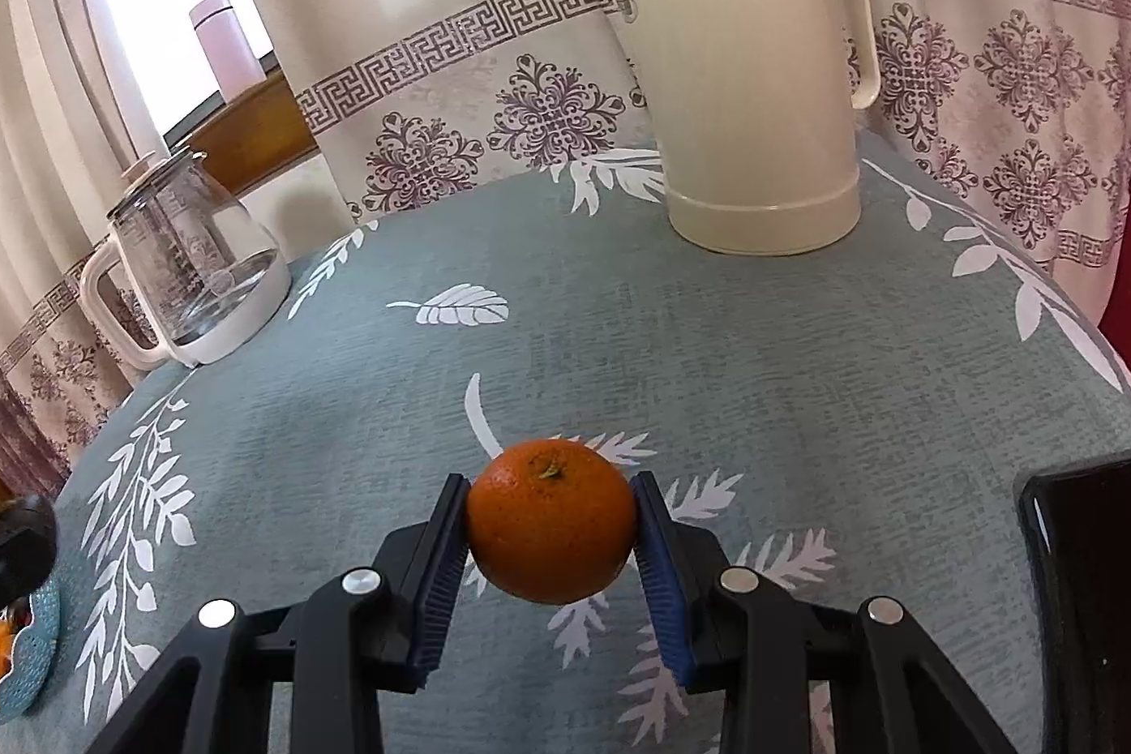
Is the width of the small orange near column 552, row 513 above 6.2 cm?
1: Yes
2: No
2
